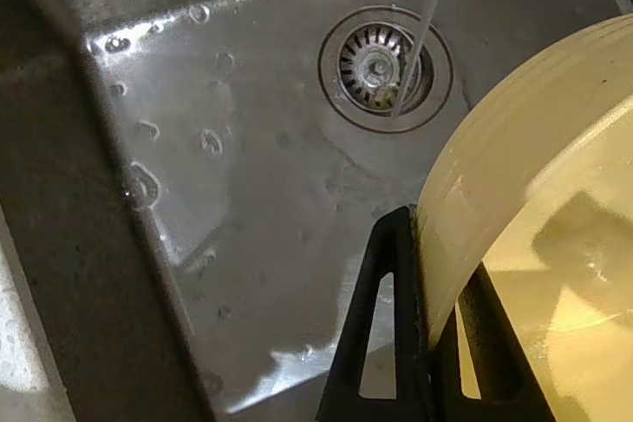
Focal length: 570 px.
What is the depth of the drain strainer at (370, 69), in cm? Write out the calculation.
Physical span ≈ 12.0 cm
Endpoints: (319, 69), (452, 69)
Apparent span = 452 - 319 = 133 px
Depth = focal length × physical span / apparent span = 570 × 12.0 / 133 = 51.4 cm
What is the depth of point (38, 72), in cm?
37.8
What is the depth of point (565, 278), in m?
0.172
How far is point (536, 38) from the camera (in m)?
0.524
